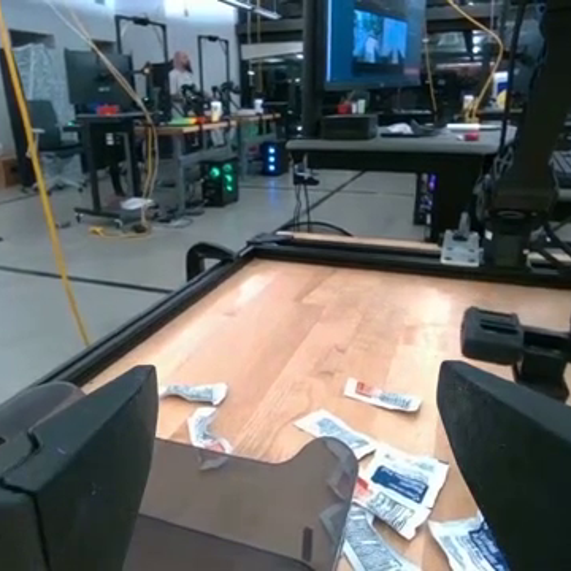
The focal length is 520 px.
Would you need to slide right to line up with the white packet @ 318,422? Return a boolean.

True

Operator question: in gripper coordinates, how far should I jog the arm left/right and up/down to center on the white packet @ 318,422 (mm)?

44 millimetres to the right, 178 millimetres down.

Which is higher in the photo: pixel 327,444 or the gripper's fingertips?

The gripper's fingertips.

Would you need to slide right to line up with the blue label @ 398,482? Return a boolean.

True

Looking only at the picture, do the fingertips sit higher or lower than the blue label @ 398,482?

Higher.

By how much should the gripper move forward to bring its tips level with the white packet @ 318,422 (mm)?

About 246 millimetres.

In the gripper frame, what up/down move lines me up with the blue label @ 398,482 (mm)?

176 millimetres down.

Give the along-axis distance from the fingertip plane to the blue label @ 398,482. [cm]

About 17.5 centimetres.

